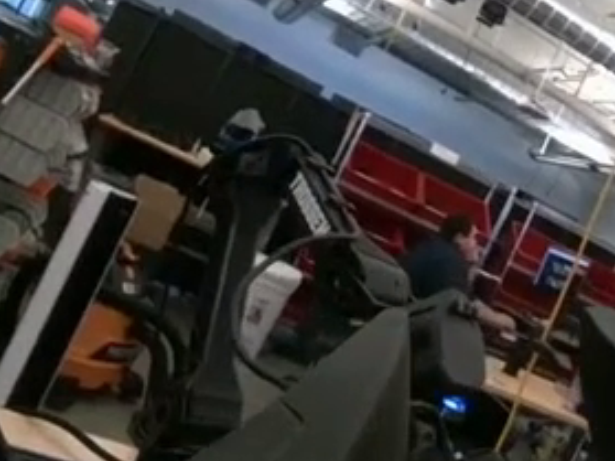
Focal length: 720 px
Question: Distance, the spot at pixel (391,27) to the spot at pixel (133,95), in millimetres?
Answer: Somewhere around 1823 millimetres.

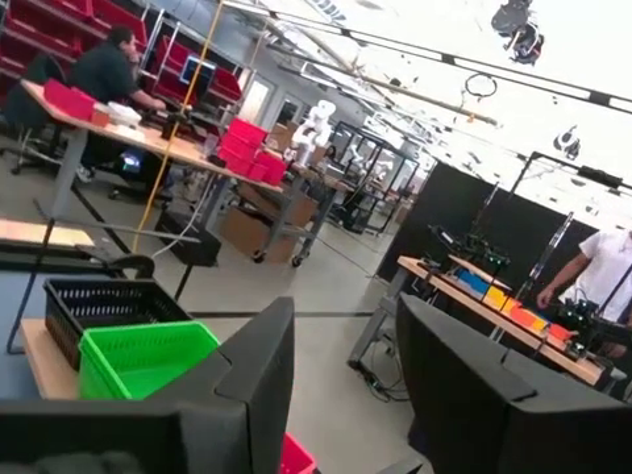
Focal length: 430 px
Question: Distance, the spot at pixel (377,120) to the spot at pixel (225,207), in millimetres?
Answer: Somewhere around 2351 millimetres.

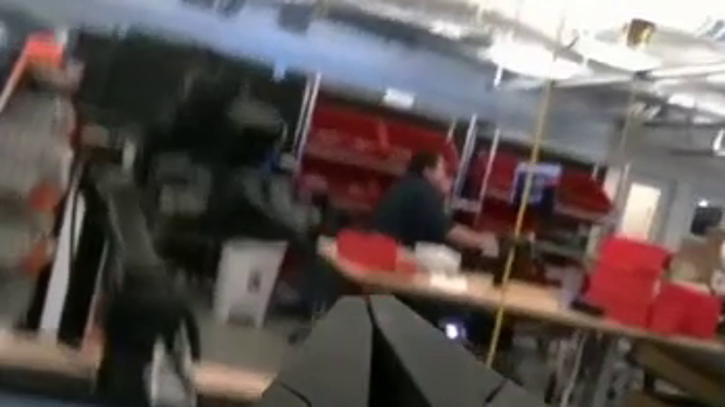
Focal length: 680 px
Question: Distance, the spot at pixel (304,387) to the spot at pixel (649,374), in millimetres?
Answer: Somewhere around 3725 millimetres.

